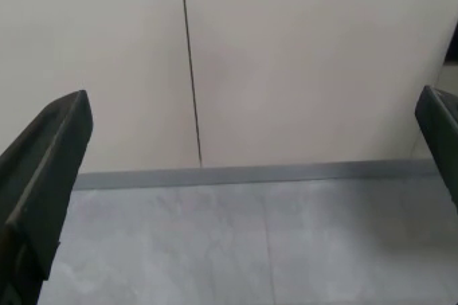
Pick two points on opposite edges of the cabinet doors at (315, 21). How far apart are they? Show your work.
Actual span ~ 39.7 cm
Edge pixels: (187, 21), (455, 21)
Span in the image = 455 - 187 = 268 px
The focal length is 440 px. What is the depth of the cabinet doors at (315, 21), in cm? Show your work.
Depth = focal length * actual span / span in the image = 440 * 39.7 / 268 = 65.2 cm
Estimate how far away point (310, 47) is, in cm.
66.4
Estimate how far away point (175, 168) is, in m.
0.830
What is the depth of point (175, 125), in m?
0.755
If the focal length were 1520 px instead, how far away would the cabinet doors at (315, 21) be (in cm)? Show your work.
Depth = focal length * actual span / span in the image = 1520 * 39.7 / 268 = 225.2 cm
